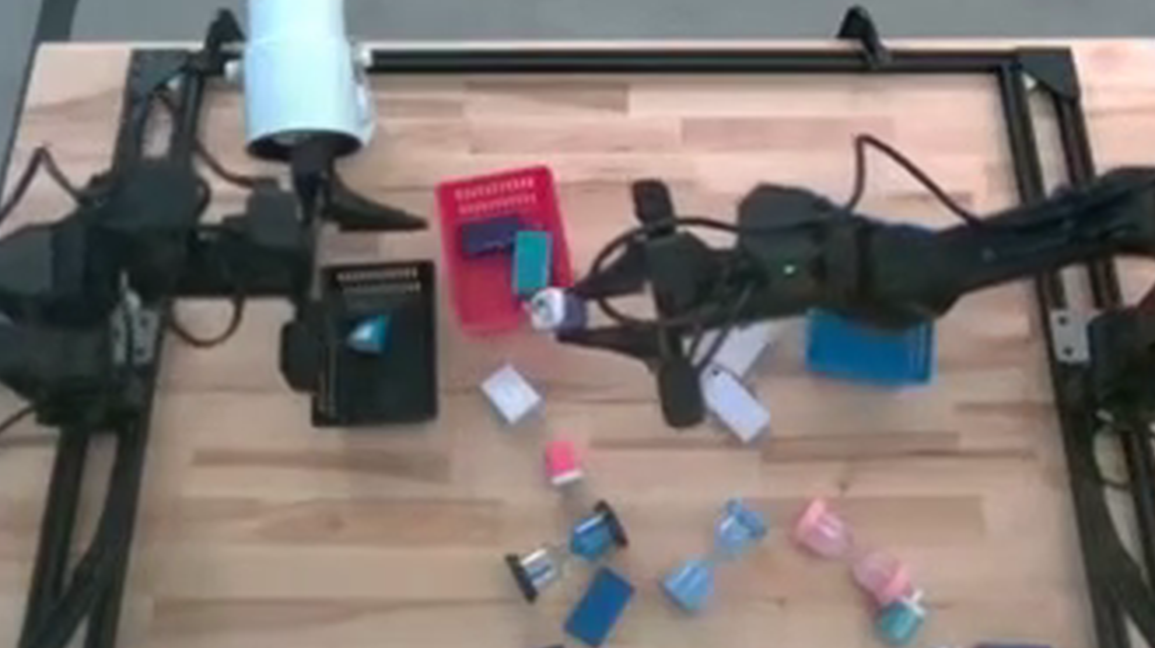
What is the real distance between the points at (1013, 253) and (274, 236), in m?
0.491
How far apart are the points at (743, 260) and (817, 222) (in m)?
0.091
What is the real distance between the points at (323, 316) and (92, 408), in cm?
28.9
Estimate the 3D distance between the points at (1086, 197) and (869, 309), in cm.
16.3
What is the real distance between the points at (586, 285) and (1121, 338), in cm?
43.3
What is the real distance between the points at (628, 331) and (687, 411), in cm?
7.5
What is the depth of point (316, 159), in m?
0.825
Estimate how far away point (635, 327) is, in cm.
83.1
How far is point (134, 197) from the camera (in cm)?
72.5
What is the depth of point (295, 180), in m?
0.825
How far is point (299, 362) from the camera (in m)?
0.766
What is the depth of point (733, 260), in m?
0.834
